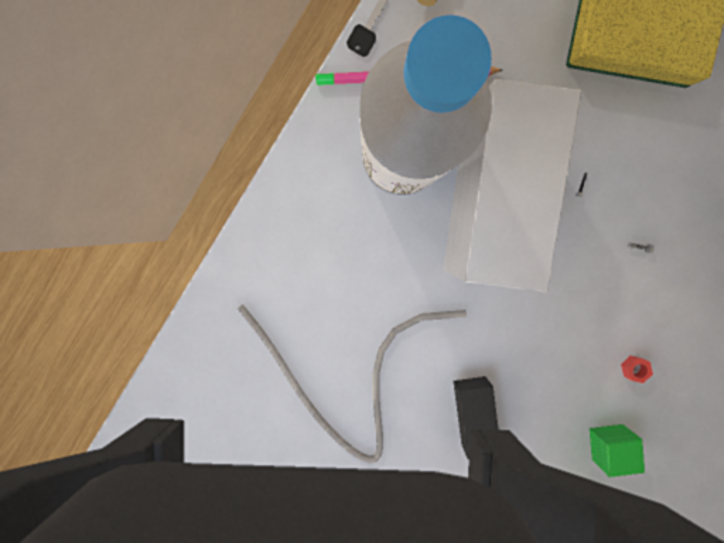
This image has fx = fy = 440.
### What is the fingertip distance to the surface at column 202, row 352?
(a) 54 cm
(b) 28 cm
(b) 28 cm

### What is the fingertip distance to the key?
(a) 33 cm
(b) 20 cm
(a) 33 cm

### What is the fingertip distance to the bottle?
(a) 8 cm
(b) 5 cm
(c) 21 cm
(d) 13 cm
(d) 13 cm

### What is the fingertip distance to the nut?
(a) 35 cm
(b) 8 cm
(c) 16 cm
(d) 4 cm
(a) 35 cm

